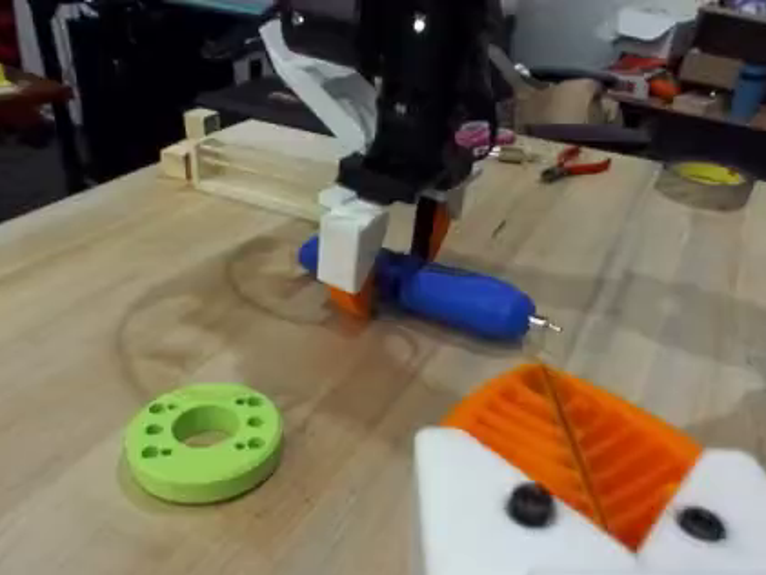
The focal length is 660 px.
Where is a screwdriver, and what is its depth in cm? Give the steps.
Position in the image: (475, 302)
Endpoints: (457, 328), (475, 273)
Span in the image = √((475 - 457)² + (328 - 273)²) = 58 px
Physical span ≈ 4.5 cm
Distance = focal length · physical span / span in the image = 660 · 4.5 / 58 = 51.2 cm
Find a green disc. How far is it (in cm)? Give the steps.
Position in the image: (193, 474)
Endpoints: (124, 443), (281, 443)
Span in the image = 281 - 124 = 157 px
Physical span ≈ 8.7 cm
Distance = focal length · physical span / span in the image = 660 · 8.7 / 157 = 36.6 cm
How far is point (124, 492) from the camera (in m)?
0.368
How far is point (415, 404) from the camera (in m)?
0.445
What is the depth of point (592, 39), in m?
2.323
